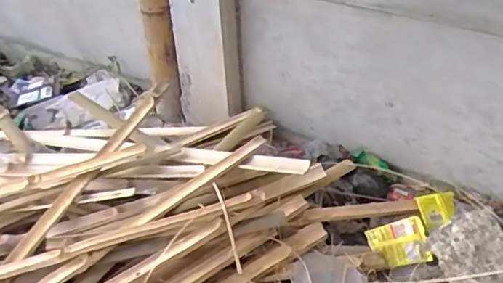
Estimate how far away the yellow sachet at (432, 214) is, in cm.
119.6
